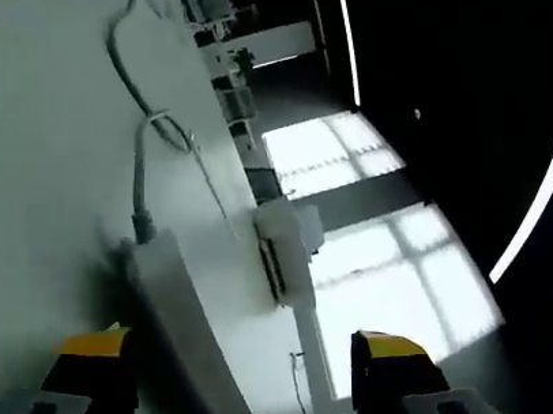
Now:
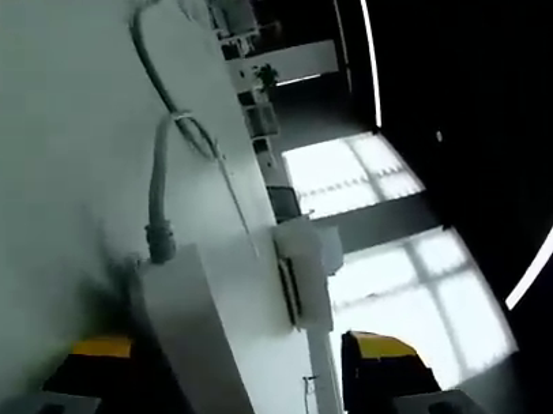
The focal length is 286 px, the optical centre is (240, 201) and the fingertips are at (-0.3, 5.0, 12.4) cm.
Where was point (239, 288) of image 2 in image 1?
[219, 269]
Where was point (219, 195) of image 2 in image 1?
[196, 183]
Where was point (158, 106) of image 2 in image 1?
[134, 110]
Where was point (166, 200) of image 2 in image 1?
[146, 193]
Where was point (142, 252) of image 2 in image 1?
[130, 237]
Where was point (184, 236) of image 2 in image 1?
[163, 222]
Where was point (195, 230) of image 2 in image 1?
[173, 217]
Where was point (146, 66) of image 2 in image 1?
[121, 74]
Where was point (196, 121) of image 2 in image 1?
[171, 119]
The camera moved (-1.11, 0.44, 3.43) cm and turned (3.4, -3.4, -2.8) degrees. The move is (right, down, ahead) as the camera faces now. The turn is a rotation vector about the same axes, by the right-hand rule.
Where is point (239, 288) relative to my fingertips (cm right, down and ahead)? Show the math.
In image 1: (219, 269)
Lens distortion: small
Corrected for the turn = (219, 269) rotated by (-3.4, 3.4, 2.8) degrees = (232, 286)
Parallax in x = 232 − 239 = -7 px, too small to triangulate
Depth by eye ≈ 34.3 cm
Right of the camera ≈ -0.1 cm
Down from the camera ≈ 10.6 cm
Offset = (right, down, depth) − fingertips = (-0.1, 10.6, 34.3) − (-0.3, 5.0, 12.4) = (0.2, 5.6, 21.9) cm
Between the fingers? no
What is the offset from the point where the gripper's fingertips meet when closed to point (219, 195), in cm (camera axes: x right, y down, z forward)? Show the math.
In image 1: (196, 183)
Lens distortion: small
Corrected for the turn = (196, 183) rotated by (-3.4, 3.4, 2.8) degrees = (214, 198)
Parallax in x = 214 − 219 = -5 px, too small to triangulate
Depth by eye ≈ 36.1 cm
Right of the camera ≈ -2.5 cm
Down from the camera ≈ -0.8 cm
Offset = (right, down, depth) − fingertips = (-2.5, -0.8, 36.1) − (-0.3, 5.0, 12.4) = (-2.2, -5.8, 23.7) cm
Between the fingers? no
